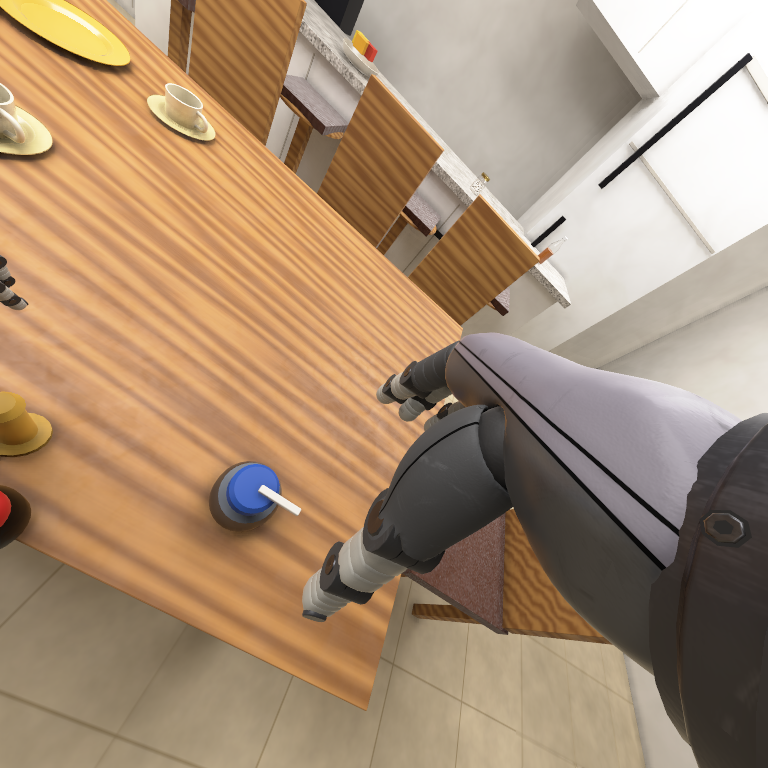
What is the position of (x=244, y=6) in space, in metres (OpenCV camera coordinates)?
(-0.604, -1.635, 1.290)

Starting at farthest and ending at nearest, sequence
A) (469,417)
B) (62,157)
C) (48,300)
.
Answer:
(62,157) > (48,300) > (469,417)

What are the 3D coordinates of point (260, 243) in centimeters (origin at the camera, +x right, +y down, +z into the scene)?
(-34.7, -39.5, 83.7)

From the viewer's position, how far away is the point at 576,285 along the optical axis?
254.2 cm

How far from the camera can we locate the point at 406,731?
1.145 metres

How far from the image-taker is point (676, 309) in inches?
128.36

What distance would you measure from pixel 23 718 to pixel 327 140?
286.3 cm

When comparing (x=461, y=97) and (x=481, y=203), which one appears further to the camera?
(x=461, y=97)

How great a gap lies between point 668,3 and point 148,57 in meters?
2.803

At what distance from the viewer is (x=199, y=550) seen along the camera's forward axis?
0.447 metres

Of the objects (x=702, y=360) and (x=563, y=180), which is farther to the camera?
(x=702, y=360)

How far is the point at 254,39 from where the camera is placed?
4.425 feet

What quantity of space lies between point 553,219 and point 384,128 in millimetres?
1573

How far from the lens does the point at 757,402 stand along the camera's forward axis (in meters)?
2.384

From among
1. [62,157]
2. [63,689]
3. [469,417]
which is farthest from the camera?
[63,689]

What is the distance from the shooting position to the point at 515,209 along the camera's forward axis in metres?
3.143

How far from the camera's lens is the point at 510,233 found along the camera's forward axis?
145.6cm

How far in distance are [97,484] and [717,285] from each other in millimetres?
4729

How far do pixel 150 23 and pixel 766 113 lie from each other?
3796mm

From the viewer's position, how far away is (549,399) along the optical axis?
6.2cm

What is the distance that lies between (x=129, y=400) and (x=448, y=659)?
5.515ft

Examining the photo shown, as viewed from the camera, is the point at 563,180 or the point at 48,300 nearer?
the point at 48,300

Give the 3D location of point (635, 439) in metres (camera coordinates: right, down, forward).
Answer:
(0.040, 0.009, 0.047)
